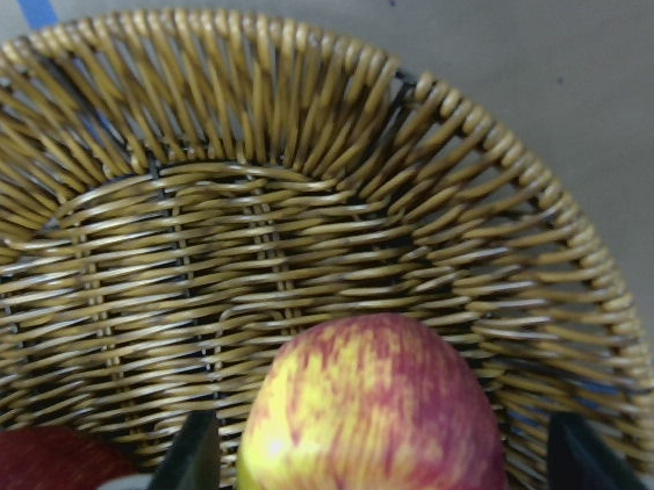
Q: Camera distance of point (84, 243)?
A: 18.3 cm.
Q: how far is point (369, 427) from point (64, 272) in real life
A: 12.4 cm.
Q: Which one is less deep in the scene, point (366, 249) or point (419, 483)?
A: Point (419, 483).
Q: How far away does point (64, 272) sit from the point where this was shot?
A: 18.9 cm.
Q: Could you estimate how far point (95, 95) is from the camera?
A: 15.4 cm.
